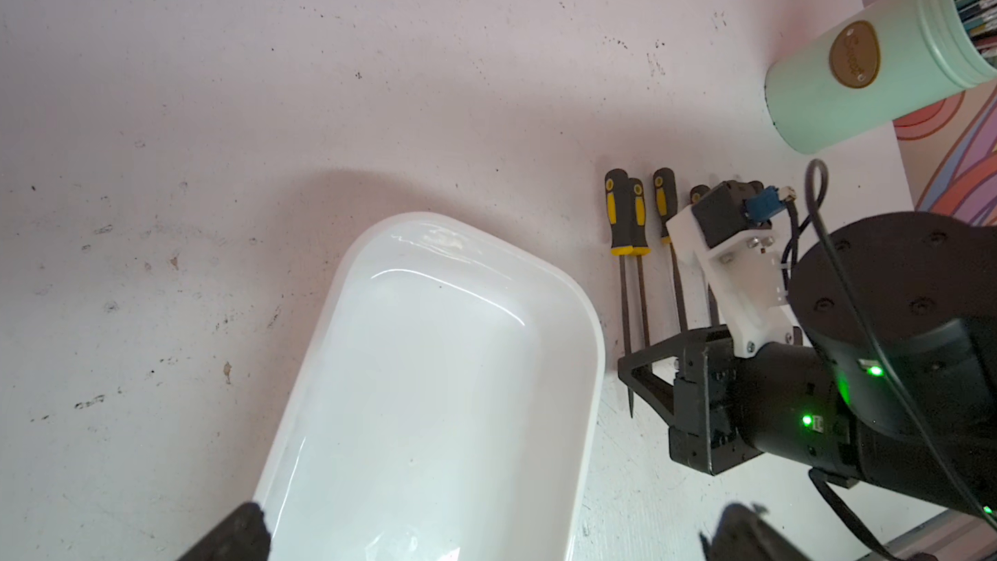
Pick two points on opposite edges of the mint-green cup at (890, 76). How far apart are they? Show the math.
True size ≈ 9.9 cm
Endpoints: (863, 9), (906, 114)
Size in the image = sqrt((906 - 863)^2 + (114 - 9)^2) = 113 px
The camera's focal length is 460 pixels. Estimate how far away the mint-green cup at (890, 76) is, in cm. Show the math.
Depth = focal length * true size / size in the image = 460 * 9.9 / 113 = 40.3 cm
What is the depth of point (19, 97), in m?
0.238
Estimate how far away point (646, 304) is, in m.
0.381
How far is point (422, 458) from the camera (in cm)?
28.5
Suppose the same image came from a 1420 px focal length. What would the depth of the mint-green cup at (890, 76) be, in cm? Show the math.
Depth = focal length * true size / size in the image = 1420 * 9.9 / 113 = 124.4 cm
